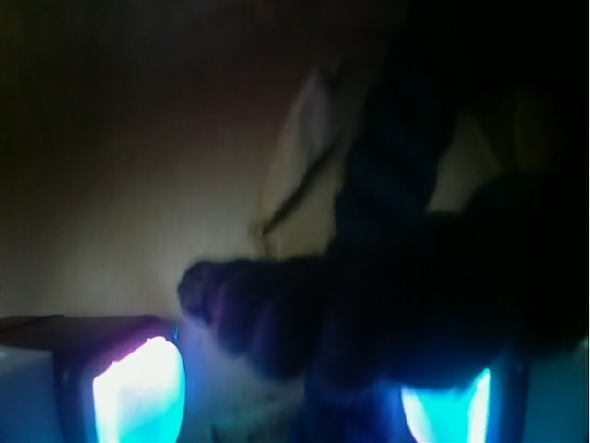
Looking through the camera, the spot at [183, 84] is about 4 in away.
